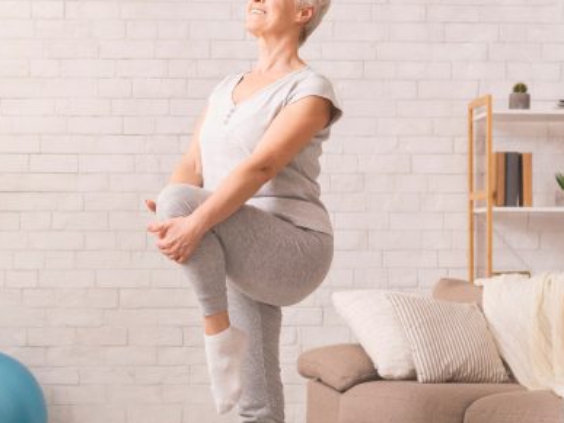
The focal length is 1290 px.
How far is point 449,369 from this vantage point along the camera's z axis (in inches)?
165

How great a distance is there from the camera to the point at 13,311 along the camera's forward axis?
5.30 metres

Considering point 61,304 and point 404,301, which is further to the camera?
point 61,304

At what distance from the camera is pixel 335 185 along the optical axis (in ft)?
17.8

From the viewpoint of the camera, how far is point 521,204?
17.4 feet

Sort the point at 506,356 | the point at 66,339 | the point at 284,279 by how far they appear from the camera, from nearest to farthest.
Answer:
the point at 284,279, the point at 506,356, the point at 66,339

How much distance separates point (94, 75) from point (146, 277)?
2.86 ft

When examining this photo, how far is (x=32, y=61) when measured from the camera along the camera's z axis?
538 cm

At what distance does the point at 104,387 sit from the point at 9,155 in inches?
40.9

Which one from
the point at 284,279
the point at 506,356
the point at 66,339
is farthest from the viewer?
the point at 66,339

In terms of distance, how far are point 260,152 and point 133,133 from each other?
2385 mm

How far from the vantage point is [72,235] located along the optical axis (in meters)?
5.34

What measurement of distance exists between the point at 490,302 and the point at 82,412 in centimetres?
181

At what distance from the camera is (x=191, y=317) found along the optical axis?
5.34 metres

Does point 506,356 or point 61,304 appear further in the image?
point 61,304

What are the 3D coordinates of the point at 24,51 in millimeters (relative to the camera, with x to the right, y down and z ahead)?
(-1073, -664, 5373)

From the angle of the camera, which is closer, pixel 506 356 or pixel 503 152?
pixel 506 356

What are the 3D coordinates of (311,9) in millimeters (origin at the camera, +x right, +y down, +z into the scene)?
(74, -514, 3316)

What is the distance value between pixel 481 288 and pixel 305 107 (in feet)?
5.82

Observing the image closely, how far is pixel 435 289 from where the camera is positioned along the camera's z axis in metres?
4.85

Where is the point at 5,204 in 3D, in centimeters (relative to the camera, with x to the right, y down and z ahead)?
(-115, -3, 532)

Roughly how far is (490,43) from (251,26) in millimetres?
2425

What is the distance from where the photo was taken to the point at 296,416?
5.36 meters
